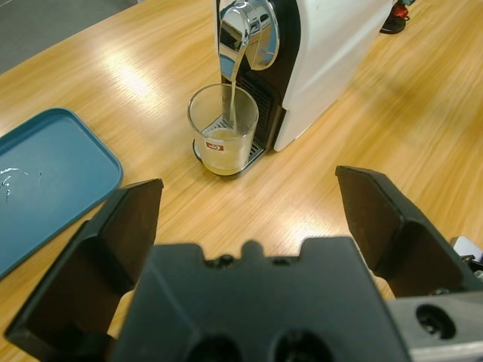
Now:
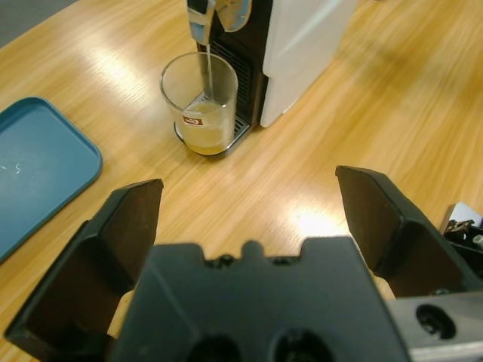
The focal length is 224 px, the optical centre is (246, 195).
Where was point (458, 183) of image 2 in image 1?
[461, 216]
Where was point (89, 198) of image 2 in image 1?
hidden
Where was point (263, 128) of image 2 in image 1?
[275, 152]
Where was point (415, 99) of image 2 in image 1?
[422, 132]
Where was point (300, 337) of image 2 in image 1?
on the gripper
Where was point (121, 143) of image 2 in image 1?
[141, 158]
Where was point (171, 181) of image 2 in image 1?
[186, 197]
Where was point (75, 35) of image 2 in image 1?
[103, 51]
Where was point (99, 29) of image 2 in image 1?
[126, 47]
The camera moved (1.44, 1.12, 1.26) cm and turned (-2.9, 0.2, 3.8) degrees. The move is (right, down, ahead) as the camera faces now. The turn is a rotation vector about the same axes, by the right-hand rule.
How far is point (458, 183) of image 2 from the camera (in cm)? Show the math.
Match in image 1: (461, 216)
Lens distortion: small
With the camera's turn undone = (461, 216) rotated by (2.9, -0.2, -3.8) degrees = (460, 190)
Disparity in y = 190 - 183 = 7 px, too small to triangulate
Estimated depth ~ 32.4 cm
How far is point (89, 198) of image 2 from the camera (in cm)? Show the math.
Match in image 1: hidden, so can't triangulate
Estimated depth ~ 27.5 cm
